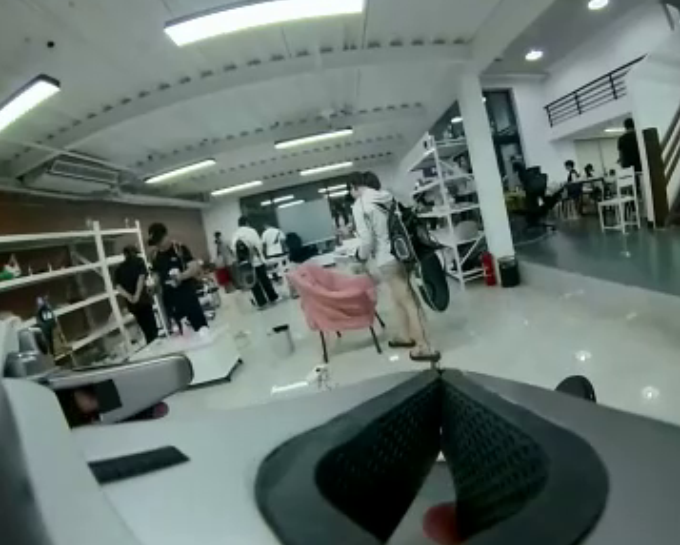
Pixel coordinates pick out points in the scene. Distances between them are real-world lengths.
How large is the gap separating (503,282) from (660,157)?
260.8 cm

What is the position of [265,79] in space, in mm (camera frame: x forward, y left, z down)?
(2554, 836, -1813)

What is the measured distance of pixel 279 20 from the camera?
1.418 meters

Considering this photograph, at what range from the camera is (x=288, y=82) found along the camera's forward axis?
3.122 metres

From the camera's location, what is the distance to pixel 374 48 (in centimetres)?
245.2

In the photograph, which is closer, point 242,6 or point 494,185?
point 242,6

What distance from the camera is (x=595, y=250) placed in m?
2.247

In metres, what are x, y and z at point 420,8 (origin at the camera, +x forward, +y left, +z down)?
(1.836, -0.511, -2.272)

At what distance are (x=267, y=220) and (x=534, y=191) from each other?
4.516 meters

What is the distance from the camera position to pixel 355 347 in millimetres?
2836

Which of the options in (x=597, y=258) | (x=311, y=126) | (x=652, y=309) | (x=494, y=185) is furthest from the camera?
(x=311, y=126)

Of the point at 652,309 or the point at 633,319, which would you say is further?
the point at 633,319

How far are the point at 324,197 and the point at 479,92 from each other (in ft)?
10.045

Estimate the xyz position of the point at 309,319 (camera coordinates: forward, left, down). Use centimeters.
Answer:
(272.2, 27.9, 41.9)

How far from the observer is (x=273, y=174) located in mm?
4858

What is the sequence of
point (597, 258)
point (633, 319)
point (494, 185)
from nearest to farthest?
point (633, 319), point (597, 258), point (494, 185)

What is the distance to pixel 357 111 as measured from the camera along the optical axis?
427.9cm

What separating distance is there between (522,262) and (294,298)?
159.14 inches

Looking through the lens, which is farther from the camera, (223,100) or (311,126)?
(311,126)

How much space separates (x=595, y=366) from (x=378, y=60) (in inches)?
128.11

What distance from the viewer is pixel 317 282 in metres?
2.854

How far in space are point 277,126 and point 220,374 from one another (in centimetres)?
356.3

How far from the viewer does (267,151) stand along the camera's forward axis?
466.6cm
